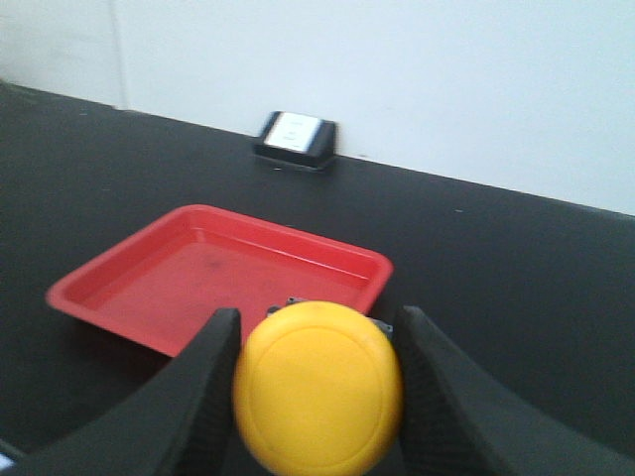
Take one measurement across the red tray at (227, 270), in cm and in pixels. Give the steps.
True size ≈ 34.6 cm
Opposite edges: (57, 308), (344, 244)
Size in pixels = √((344 − 57)² + (308 − 244)²) = 294 px
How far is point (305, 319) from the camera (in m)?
0.108
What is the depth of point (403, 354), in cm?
10.8
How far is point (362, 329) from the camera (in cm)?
10.4
